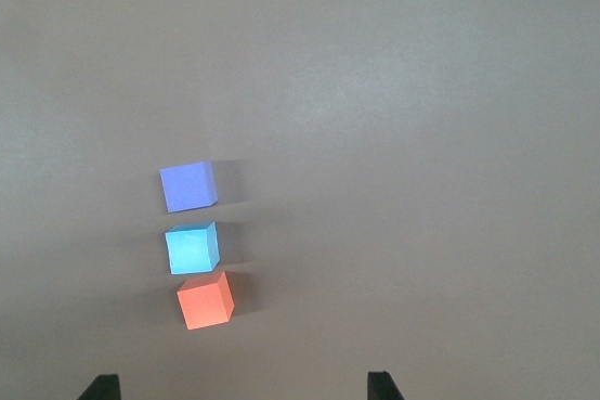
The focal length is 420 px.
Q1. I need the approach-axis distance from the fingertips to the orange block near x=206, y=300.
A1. 42.8cm

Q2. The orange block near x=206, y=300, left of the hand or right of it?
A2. left

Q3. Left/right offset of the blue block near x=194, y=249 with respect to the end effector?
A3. 9.2cm left

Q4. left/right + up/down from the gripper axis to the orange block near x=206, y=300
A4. 7.9cm left, 9.5cm down

